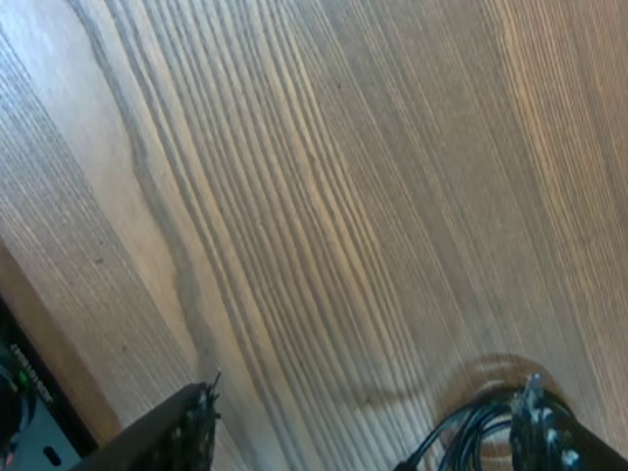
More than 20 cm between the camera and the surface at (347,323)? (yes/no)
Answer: yes
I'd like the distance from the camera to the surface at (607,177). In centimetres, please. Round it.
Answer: approx. 36 cm
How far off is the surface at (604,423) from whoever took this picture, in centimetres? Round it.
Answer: approx. 41 cm
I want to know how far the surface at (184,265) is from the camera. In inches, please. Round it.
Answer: approx. 14 in
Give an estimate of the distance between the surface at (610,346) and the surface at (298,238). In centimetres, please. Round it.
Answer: approx. 25 cm
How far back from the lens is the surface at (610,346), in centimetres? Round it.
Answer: approx. 39 cm
